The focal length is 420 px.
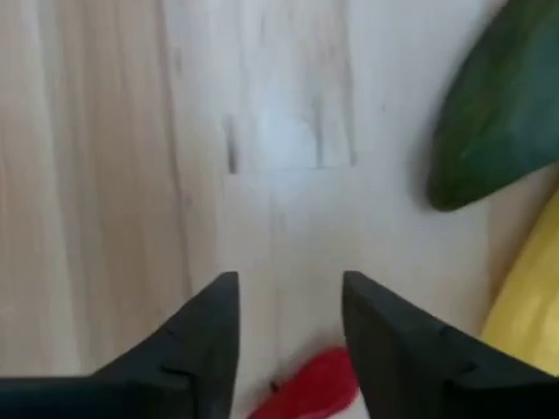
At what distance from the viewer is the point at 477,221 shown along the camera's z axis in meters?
0.139

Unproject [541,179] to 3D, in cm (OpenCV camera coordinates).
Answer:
(8.6, -1.0, 14.3)

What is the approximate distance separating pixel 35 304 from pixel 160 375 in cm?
8.0

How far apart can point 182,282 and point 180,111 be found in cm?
5.0

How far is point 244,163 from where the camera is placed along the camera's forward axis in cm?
12.4

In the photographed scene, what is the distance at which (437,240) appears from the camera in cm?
13.7

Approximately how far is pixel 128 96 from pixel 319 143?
0.057 meters

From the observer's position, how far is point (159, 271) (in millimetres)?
121

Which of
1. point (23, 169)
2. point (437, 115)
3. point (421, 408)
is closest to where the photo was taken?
point (421, 408)

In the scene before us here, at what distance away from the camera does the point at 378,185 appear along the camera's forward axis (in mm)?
132

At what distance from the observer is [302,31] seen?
12.6cm

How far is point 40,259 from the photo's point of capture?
114mm

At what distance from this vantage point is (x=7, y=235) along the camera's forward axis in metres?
0.112

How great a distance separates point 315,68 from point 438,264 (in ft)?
0.239

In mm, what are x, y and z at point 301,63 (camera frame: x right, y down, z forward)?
(6, -43, 126)

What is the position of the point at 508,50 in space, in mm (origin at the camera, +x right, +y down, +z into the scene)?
(62, -43, 118)

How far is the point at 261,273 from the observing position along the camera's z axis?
12.7 centimetres

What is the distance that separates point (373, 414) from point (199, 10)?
113 millimetres

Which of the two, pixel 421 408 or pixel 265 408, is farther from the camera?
pixel 265 408

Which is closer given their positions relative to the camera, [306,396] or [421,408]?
[421,408]

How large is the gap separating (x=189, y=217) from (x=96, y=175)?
2.9 centimetres

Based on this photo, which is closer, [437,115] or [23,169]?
[23,169]

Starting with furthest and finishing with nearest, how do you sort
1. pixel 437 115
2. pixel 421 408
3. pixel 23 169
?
1. pixel 437 115
2. pixel 23 169
3. pixel 421 408
